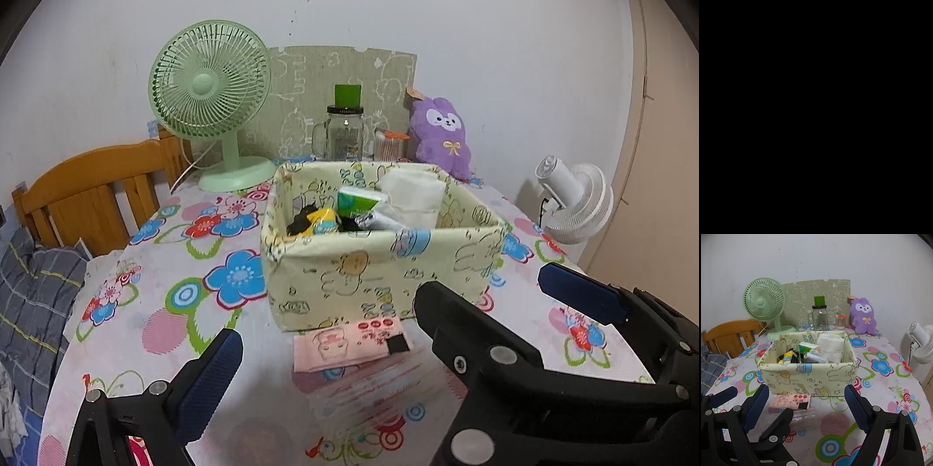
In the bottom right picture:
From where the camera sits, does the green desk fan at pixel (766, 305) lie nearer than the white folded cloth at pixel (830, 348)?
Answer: No
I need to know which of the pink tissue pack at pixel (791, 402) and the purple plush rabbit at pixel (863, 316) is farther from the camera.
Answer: The purple plush rabbit
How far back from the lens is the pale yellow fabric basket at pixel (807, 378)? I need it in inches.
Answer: About 8.0 in
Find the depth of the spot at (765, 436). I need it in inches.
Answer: About 2.3 in
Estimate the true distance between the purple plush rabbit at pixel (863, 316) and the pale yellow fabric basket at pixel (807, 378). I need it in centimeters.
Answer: About 45.5 cm
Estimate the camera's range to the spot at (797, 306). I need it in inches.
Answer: About 24.8 in
